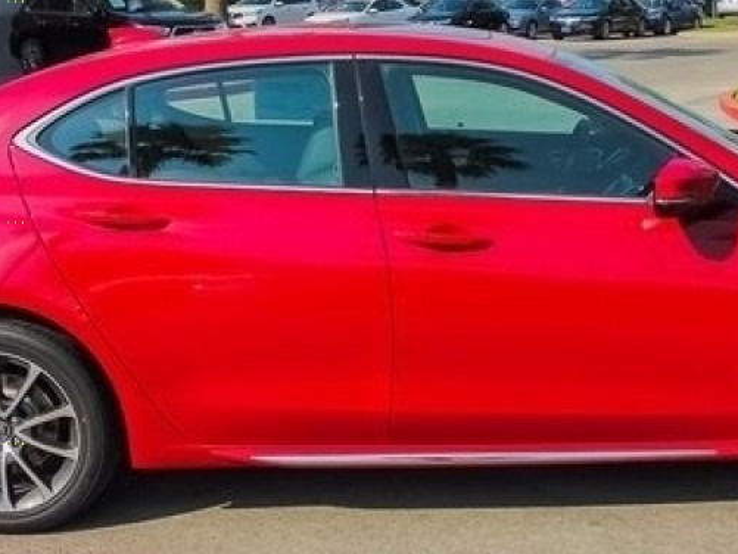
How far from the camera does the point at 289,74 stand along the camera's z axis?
4.34 meters

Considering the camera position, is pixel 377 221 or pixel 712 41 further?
pixel 712 41

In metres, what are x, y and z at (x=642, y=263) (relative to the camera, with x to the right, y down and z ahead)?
(0.84, -0.04, 4.11)

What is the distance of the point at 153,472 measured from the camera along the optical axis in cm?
501

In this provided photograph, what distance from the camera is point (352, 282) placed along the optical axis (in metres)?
4.15

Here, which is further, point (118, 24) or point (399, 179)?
point (118, 24)

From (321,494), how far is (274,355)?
0.74 metres

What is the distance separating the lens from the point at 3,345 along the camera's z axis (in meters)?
4.34

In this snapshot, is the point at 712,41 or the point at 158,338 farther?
the point at 712,41

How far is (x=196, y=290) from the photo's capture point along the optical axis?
13.8 ft

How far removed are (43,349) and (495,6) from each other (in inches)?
1452

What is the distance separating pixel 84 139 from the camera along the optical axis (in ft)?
14.4

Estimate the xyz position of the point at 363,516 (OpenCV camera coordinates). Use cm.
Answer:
(-2, 80, 453)

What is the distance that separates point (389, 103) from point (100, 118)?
0.93 meters

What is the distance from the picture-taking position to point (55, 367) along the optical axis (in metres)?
4.33

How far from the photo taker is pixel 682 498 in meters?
4.53

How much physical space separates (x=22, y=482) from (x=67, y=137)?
1.13 m

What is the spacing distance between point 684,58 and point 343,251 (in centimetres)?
2741

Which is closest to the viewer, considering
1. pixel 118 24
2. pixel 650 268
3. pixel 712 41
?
pixel 650 268

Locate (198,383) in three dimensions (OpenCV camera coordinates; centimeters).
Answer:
(-53, 34, 431)

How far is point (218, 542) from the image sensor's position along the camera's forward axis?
4.37 meters

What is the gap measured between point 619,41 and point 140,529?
37588 mm

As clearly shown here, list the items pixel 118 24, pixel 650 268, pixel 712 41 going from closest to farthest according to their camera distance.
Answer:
pixel 650 268 < pixel 118 24 < pixel 712 41
